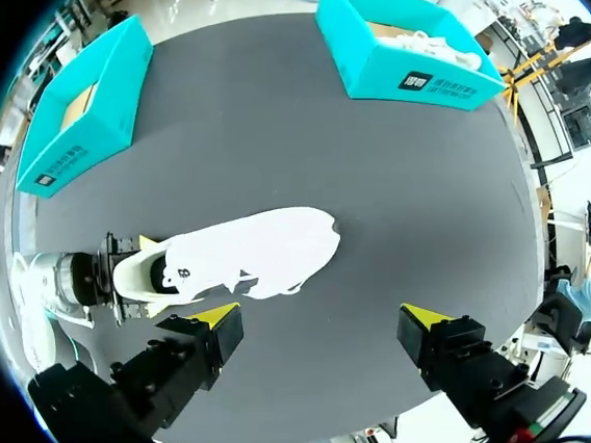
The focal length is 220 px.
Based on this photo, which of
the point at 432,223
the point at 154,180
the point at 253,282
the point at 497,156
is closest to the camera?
the point at 253,282

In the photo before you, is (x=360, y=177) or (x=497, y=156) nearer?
(x=360, y=177)

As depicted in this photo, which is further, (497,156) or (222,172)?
(497,156)

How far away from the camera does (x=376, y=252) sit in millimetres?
320

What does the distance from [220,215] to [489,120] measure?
2.319ft

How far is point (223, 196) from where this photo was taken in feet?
1.021

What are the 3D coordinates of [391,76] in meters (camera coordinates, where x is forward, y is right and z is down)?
(0.276, 0.149, -0.242)

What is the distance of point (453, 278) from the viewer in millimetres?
326

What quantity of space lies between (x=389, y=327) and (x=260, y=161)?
338 mm

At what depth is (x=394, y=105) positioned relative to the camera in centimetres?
35.0

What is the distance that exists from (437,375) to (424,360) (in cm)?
1.4

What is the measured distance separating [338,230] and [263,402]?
33.1 cm

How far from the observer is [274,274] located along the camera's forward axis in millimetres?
259

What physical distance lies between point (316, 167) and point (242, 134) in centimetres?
13.0

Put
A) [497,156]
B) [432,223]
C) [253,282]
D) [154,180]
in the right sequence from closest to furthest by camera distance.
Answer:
[253,282] < [154,180] < [432,223] < [497,156]

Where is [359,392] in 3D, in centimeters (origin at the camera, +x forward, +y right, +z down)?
(29.5, 10.6, 31.1)

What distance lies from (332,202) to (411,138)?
0.668ft

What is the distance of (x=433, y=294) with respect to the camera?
32.0 centimetres

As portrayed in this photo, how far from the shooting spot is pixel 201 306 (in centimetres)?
29.3

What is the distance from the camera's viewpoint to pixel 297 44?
35.0 cm

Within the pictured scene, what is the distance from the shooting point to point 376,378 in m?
0.299

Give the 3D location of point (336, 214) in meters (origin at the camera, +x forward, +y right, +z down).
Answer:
(0.321, 0.061, -0.010)

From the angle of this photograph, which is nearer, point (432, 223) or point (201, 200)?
point (201, 200)
